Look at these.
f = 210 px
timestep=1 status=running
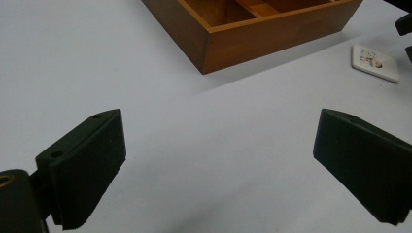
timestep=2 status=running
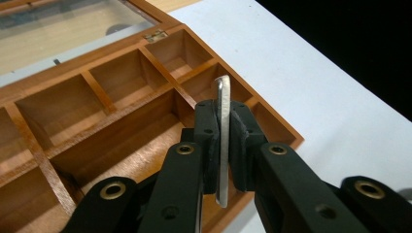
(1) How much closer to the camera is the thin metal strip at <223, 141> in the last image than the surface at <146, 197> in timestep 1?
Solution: 46mm.
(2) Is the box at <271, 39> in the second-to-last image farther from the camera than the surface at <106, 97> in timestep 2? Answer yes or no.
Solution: Yes.
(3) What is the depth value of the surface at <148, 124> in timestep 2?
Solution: 233mm.
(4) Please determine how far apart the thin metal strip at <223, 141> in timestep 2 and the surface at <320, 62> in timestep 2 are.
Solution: 332mm.
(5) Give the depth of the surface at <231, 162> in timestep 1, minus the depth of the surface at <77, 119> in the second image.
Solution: -57mm.
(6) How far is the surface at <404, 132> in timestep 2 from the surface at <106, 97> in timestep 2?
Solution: 410mm.
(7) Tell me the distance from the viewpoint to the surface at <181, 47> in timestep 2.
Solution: 277mm.
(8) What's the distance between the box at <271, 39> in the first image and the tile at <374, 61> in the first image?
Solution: 156mm.
